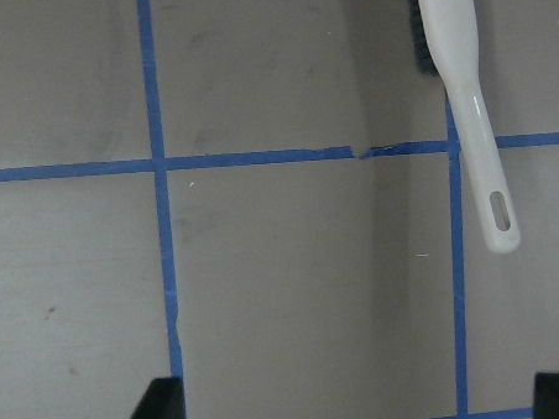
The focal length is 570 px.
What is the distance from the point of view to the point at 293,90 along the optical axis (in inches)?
17.71

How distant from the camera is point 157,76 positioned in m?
0.45

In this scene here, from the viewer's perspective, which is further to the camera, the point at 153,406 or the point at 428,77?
the point at 428,77

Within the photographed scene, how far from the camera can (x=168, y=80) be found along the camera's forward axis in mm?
445

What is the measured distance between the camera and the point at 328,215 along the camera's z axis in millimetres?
467

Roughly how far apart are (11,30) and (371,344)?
0.38m

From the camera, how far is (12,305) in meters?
0.47

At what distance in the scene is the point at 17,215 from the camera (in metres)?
0.46

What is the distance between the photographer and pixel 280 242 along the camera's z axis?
1.538 feet

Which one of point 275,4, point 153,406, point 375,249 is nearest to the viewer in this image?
point 153,406

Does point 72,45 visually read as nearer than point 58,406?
Yes

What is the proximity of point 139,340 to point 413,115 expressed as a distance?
0.945ft

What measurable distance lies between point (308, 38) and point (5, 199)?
266mm

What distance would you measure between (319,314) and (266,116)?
0.17 m

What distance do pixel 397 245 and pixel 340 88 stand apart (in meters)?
0.14

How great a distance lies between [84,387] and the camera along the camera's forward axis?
0.48 meters

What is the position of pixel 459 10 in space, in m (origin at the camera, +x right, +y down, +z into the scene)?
(0.127, -0.141, 0.390)

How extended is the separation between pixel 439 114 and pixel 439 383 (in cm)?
23.1

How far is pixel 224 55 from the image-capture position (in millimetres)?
444

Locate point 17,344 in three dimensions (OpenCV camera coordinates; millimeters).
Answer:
(-207, 107, 475)

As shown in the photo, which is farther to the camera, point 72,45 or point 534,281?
point 534,281

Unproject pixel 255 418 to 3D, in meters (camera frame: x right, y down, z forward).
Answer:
(-0.020, 0.175, 0.492)

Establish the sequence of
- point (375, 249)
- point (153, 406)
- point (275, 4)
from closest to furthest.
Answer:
1. point (153, 406)
2. point (275, 4)
3. point (375, 249)
